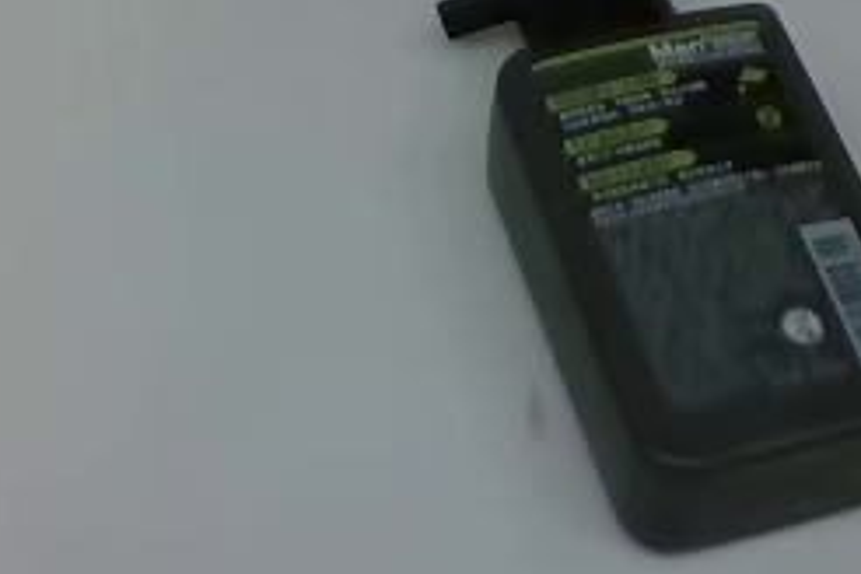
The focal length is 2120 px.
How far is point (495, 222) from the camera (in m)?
0.446
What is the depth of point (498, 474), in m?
0.408
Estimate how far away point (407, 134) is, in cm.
45.9
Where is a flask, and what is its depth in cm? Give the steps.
Position in the image: (712, 253)
Edge pixels: (529, 290), (850, 159)
Apparent size = sqrt((850 - 529)^2 + (290 - 159)^2) = 347 px
True size: about 6.8 cm
Depth = focal length * true size / apparent size = 2120 * 6.8 / 347 = 41.5 cm
